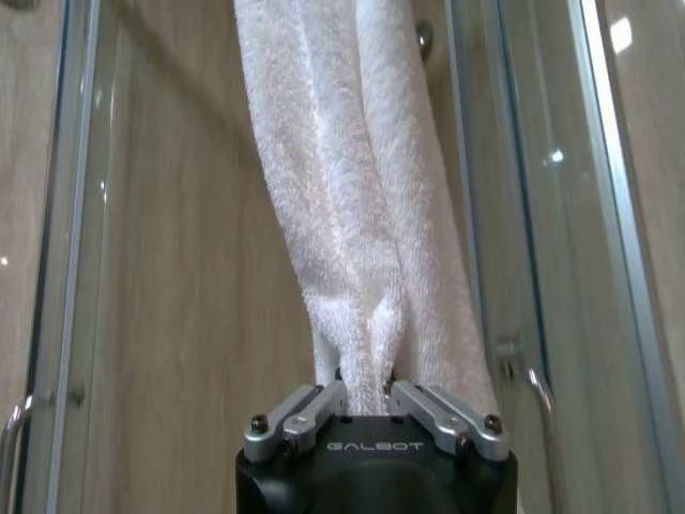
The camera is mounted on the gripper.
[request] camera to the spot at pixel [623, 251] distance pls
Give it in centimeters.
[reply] About 54.9 centimeters.
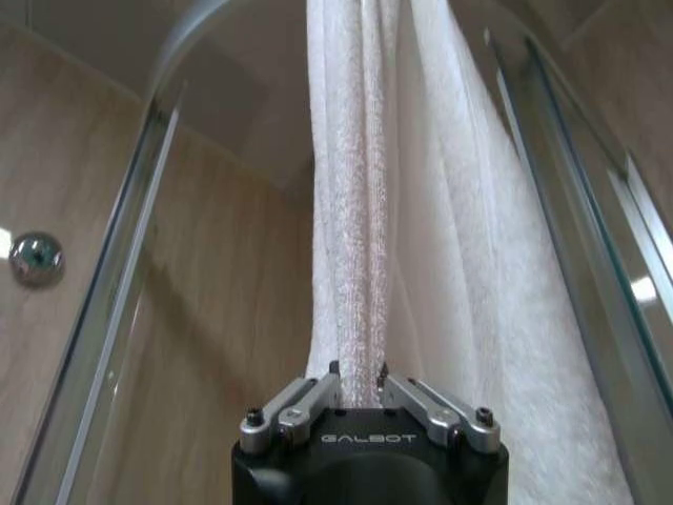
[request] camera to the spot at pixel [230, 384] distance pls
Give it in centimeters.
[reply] About 91.5 centimeters.
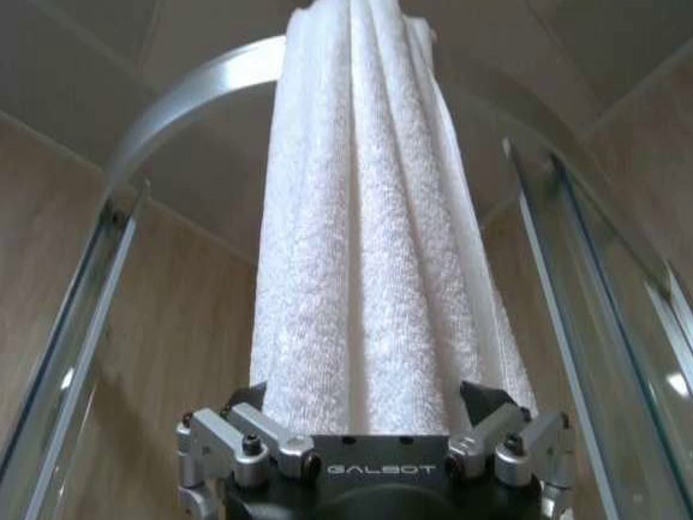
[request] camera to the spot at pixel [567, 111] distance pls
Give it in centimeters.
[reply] About 94.8 centimeters.
